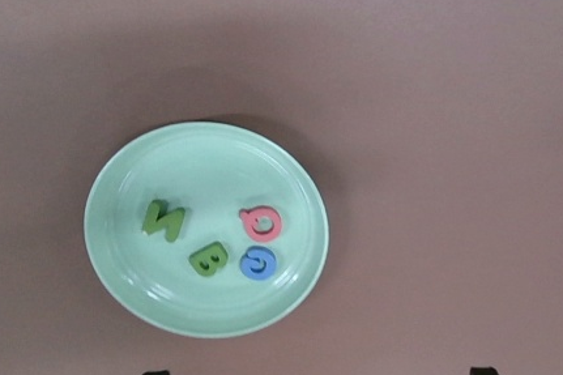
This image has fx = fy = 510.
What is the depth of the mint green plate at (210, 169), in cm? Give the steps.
True span ≈ 19.5 cm
Edges: (85, 229), (327, 229)
Span in the image = 327 - 85 = 242 px
Distance = focal length × true span / span in the image = 510 × 19.5 / 242 = 41.1 cm
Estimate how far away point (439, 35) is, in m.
0.41
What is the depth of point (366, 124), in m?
0.42
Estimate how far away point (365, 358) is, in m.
0.51
